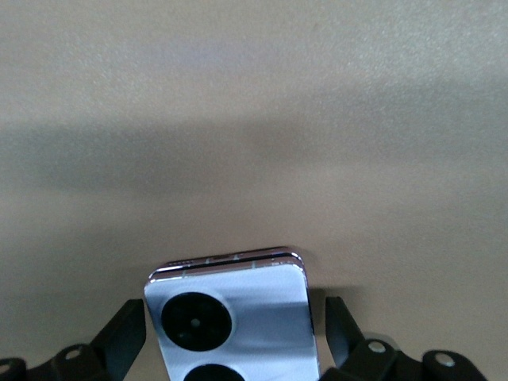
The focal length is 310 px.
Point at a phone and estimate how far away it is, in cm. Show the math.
Location: (232, 317)
Opposite edges: (156, 333), (310, 312)
Apparent size = √((310 - 156)² + (333 - 312)²) = 155 px
Real size ≈ 7.0 cm
Depth = focal length × real size / apparent size = 310 × 7.0 / 155 = 14.0 cm
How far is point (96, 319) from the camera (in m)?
0.158
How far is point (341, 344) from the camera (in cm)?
12.2
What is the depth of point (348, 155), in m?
0.130
